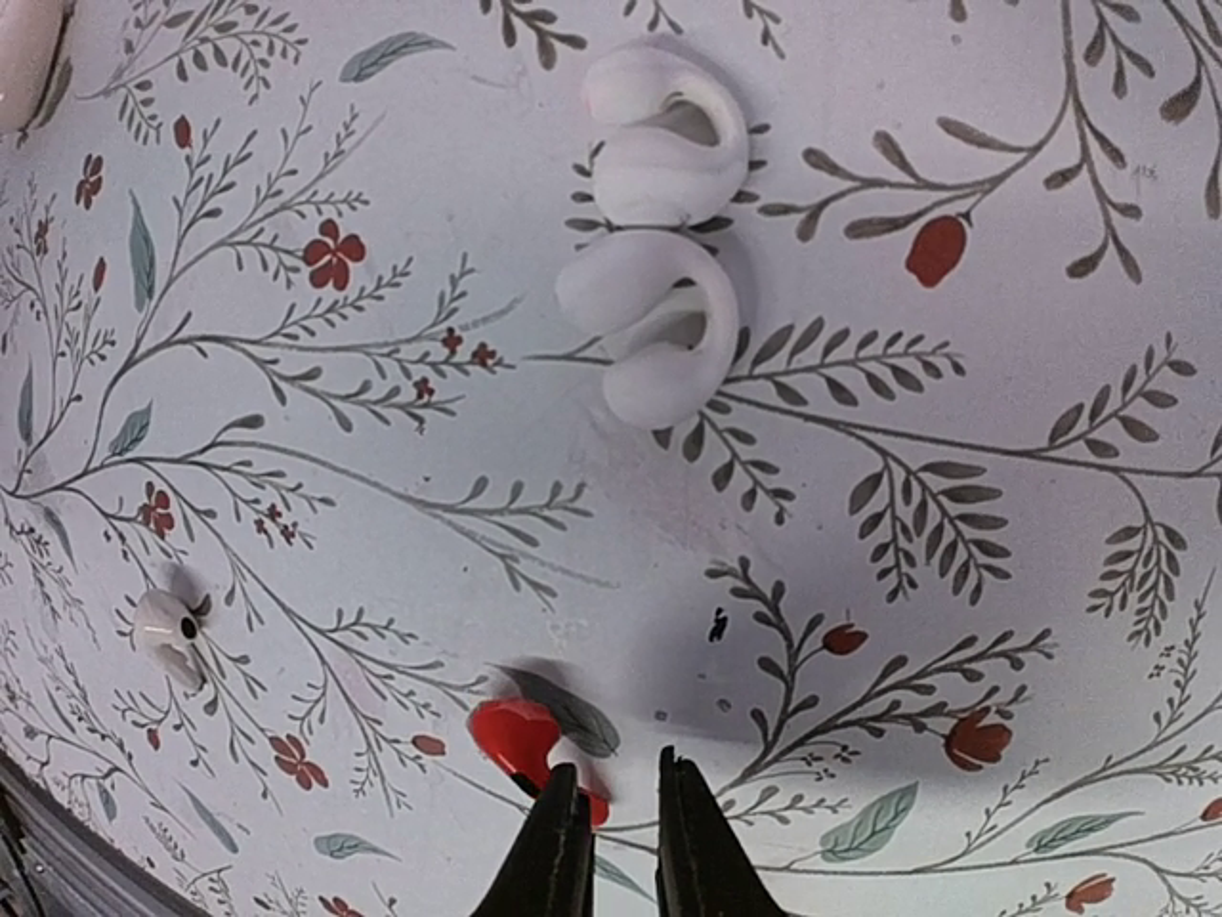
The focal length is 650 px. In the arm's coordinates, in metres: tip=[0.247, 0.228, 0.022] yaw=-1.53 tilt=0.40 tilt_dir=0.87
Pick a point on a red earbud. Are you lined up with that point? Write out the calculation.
Red earbud: at (516, 730)
Spot straight below the gripper: (647, 733)
Error right in the image: about -0.022 m
Error up in the image: about 0.001 m
Image right, in the arm's axes = (cos(yaw), sin(yaw)) = (cos(-1.53), sin(-1.53)) = (0.041, -0.999)
Image up, in the arm's axes = (-sin(yaw), cos(yaw)) = (0.999, 0.041)
Move = error right * image right + error up * image up = -0.022 * (0.041, -0.999) + 0.001 * (0.999, 0.041) = (0.000, 0.022) m
Goal = tip + move = (0.247, 0.228) + (0.000, 0.022) = (0.247, 0.250) m
Length of the move = sqrt(0.000^2 + 0.022^2) = 0.022 m
Lined up (within 0.02 m)? 0.022 >= 0.02, so no
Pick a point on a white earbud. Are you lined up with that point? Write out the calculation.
White earbud: at (617, 285)
Spot straight below the gripper: (647, 733)
Error right in the image: about 0.001 m
Error up in the image: about 0.075 m
Image right, in the arm's axes = (cos(yaw), sin(yaw)) = (cos(-1.53), sin(-1.53)) = (0.041, -0.999)
Image up, in the arm's axes = (-sin(yaw), cos(yaw)) = (0.999, 0.041)
Move = error right * image right + error up * image up = 0.001 * (0.041, -0.999) + 0.075 * (0.999, 0.041) = (0.075, 0.002) m
Goal = tip + move = (0.247, 0.228) + (0.075, 0.002) = (0.322, 0.230) m
Length of the move = sqrt(0.075^2 + 0.002^2) = 0.075 m
Lined up (within 0.02 m)? 0.075 >= 0.02, so no
